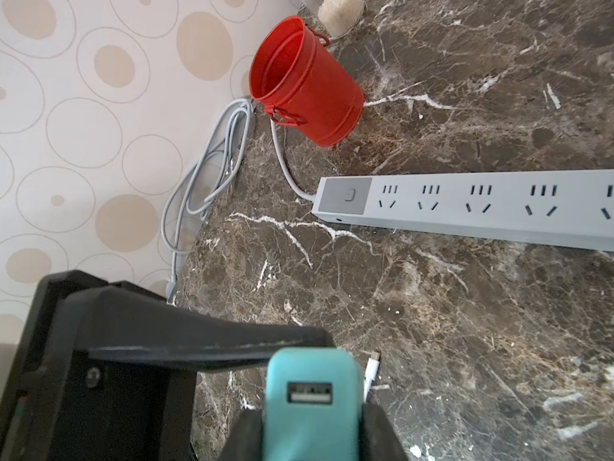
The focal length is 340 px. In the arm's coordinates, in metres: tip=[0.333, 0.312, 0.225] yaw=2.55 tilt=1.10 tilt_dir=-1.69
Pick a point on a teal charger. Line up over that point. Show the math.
Teal charger: pixel (311, 377)
Spot straight below the gripper: (313, 425)
Offset right in the image ≈ 0.007 m
Offset up in the image ≈ 0.011 m
Image right, in the arm's axes = (cos(yaw), sin(yaw)) = (cos(2.55), sin(2.55)) = (-0.830, 0.558)
Image up, in the arm's axes = (-sin(yaw), cos(yaw)) = (-0.558, -0.830)
Move = offset right * image right + offset up * image up = 0.007 * (-0.830, 0.558) + 0.011 * (-0.558, -0.830) = (-0.012, -0.005) m
New position = tip + move = (0.333, 0.312) + (-0.012, -0.005) = (0.321, 0.307) m
Distance to move = sqrt((-0.012)^2 + (-0.005)^2) = 0.013 m
Already lined up (within 0.02 m)? 0.013 < 0.02, so yes
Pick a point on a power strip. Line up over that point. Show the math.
Power strip: pixel (561, 215)
Spot straight below the gripper: (313, 425)
Offset right in the image ≈ 0.064 m
Offset up in the image ≈ 0.115 m
Image right, in the arm's axes = (cos(yaw), sin(yaw)) = (cos(2.55), sin(2.55)) = (-0.830, 0.558)
Image up, in the arm's axes = (-sin(yaw), cos(yaw)) = (-0.558, -0.830)
Move = offset right * image right + offset up * image up = 0.064 * (-0.830, 0.558) + 0.115 * (-0.558, -0.830) = (-0.117, -0.060) m
New position = tip + move = (0.333, 0.312) + (-0.117, -0.060) = (0.216, 0.252) m
Distance to move = sqrt((-0.117)^2 + (-0.060)^2) = 0.131 m
Already lined up (within 0.02 m)? 0.131 >= 0.02, so no
